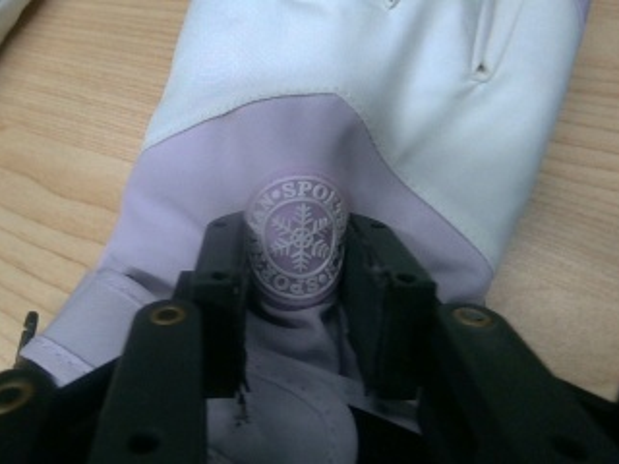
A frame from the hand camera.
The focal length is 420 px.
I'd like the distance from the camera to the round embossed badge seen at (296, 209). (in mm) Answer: 83 mm
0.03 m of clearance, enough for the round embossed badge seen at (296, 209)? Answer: yes
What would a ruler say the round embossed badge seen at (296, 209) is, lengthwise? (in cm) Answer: 2.7 cm
